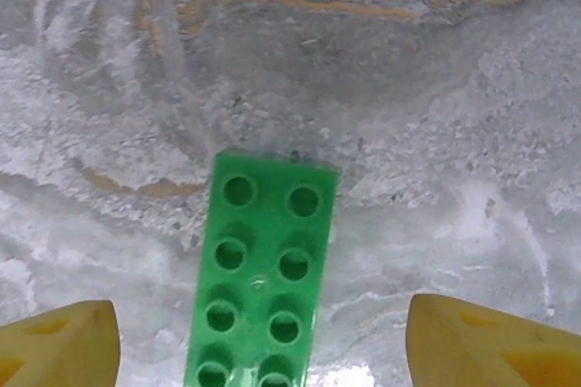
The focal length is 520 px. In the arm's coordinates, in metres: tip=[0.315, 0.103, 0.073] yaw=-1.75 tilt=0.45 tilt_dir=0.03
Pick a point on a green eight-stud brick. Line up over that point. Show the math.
Green eight-stud brick: pixel (259, 275)
Going straight down, the gripper lands at: (277, 267)
Error right in the picture ≈ -0.005 m
Error up in the picture ≈ -0.003 m
Picture right, in the arm's axes = (cos(yaw), sin(yaw)) = (cos(-1.75), sin(-1.75)) = (-0.178, -0.984)
Picture up, in the arm's axes = (-sin(yaw), cos(yaw)) = (0.984, -0.178)
Move = error right × picture right + error up × picture up = -0.005 × (-0.178, -0.984) + (-0.003) × (0.984, -0.178) = (-0.002, 0.005) m
Goal = tip + move = (0.315, 0.103) + (-0.002, 0.005) = (0.313, 0.108) m
Distance to move = √((-0.002)² + 0.005²) = 0.005 m
Lined up already (within 0.02 m)? 0.005 < 0.02, so yes
